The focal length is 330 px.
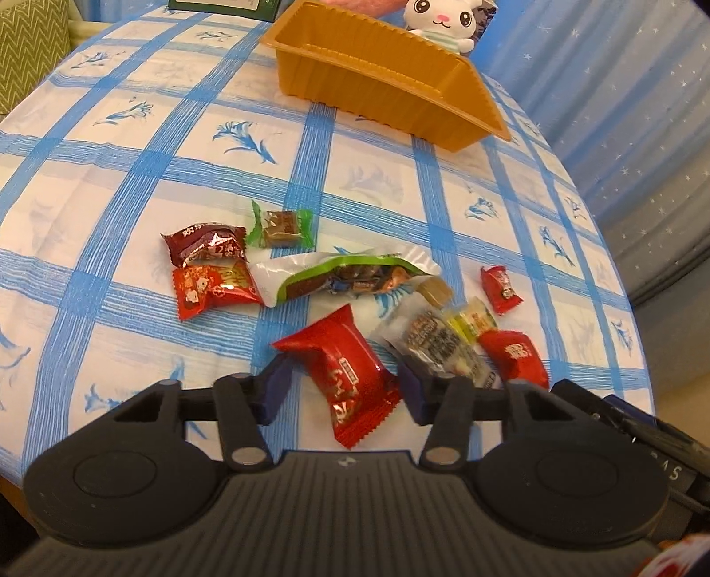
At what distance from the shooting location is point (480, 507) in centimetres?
4.5

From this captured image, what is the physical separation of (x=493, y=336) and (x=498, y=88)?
2.341 ft

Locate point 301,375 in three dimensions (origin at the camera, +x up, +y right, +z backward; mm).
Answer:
(-50, -24, -170)

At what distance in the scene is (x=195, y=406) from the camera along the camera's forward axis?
84 mm

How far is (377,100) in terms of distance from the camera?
295mm

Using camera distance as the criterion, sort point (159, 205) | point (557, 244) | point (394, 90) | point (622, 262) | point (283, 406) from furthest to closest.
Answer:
point (622, 262)
point (557, 244)
point (394, 90)
point (159, 205)
point (283, 406)

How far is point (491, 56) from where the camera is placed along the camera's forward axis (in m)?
0.663

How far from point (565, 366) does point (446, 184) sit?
0.211 metres

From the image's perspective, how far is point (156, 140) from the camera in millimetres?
218

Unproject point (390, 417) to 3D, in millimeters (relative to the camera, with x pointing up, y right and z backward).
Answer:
(-77, 25, -175)

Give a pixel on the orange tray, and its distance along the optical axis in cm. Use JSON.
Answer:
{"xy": [391, 84], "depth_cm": 26.9}

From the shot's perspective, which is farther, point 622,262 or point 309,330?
point 622,262

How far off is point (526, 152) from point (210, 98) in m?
0.465

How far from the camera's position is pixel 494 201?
0.333 m

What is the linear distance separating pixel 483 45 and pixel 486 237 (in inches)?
27.85

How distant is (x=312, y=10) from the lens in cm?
33.9

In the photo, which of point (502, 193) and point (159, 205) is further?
point (502, 193)

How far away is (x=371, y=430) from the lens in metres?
0.152
